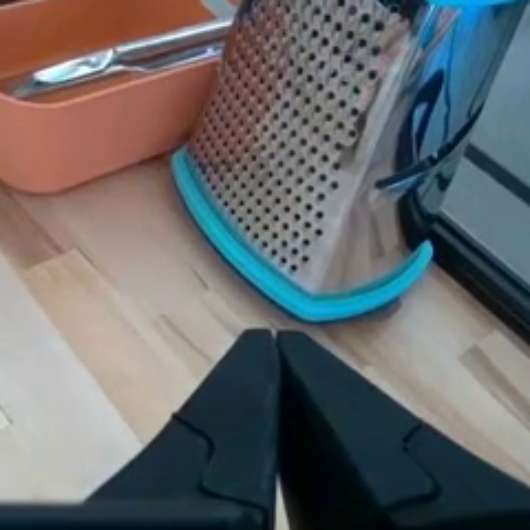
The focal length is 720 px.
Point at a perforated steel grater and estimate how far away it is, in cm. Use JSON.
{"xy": [372, 100], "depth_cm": 31.4}
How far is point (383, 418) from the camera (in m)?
0.074
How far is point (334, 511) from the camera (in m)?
0.071
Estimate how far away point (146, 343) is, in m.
0.375
